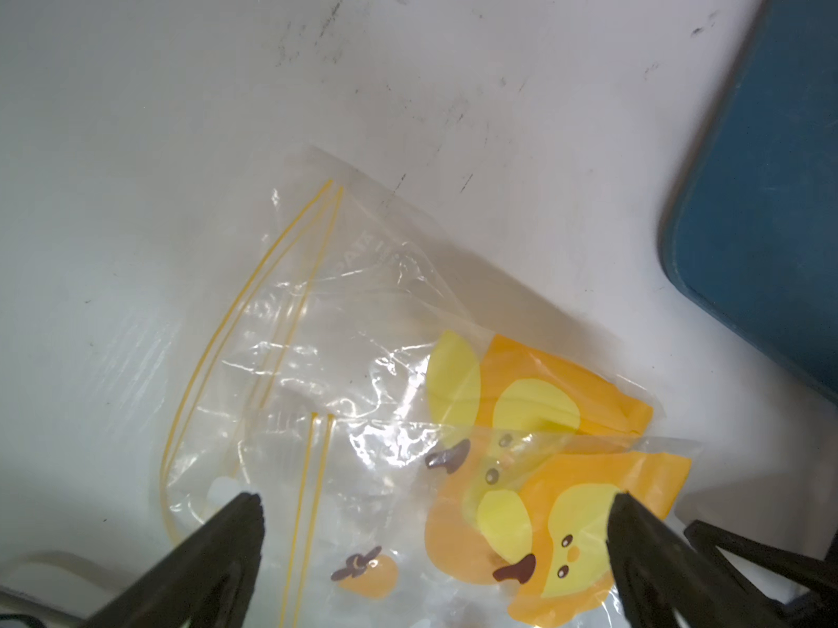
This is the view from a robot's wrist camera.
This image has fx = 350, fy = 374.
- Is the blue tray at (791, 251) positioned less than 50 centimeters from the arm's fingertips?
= Yes.
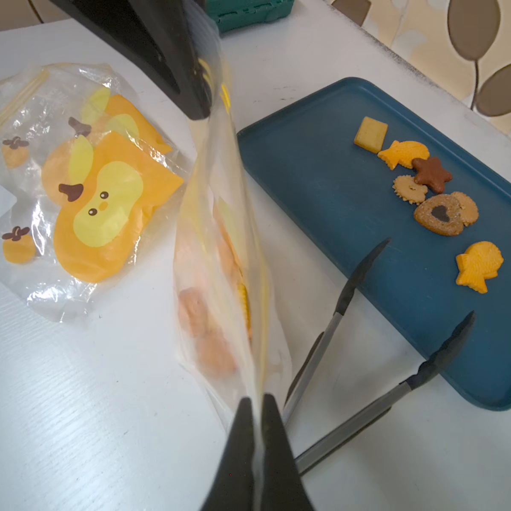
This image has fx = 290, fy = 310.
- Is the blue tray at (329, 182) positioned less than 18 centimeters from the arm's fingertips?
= No.
